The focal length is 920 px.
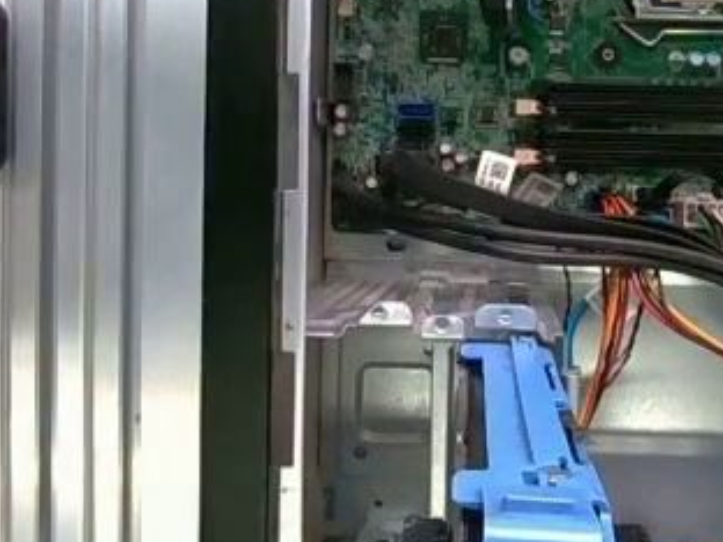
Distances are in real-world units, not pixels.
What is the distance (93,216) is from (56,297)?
4.2cm

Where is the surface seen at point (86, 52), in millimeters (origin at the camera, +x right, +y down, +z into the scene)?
(-126, -102, 434)

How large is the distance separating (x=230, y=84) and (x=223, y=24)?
16mm

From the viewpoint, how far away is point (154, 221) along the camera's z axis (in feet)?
1.429

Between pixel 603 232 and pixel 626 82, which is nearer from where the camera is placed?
pixel 603 232

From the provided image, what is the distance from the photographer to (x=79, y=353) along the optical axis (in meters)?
0.447

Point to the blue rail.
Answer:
(534, 524)

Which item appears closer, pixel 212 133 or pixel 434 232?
pixel 212 133

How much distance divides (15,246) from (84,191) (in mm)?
42

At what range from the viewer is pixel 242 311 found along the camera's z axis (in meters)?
0.251

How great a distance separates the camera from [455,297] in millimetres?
331

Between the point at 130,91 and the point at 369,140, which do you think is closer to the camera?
the point at 369,140

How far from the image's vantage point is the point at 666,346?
0.404 metres

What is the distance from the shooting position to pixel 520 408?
192 millimetres

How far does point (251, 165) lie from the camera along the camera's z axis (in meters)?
0.248

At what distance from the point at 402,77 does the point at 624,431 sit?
0.187 meters

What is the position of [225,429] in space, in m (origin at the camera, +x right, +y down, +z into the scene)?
(-0.035, 0.042, 0.255)

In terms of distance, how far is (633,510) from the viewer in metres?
0.412
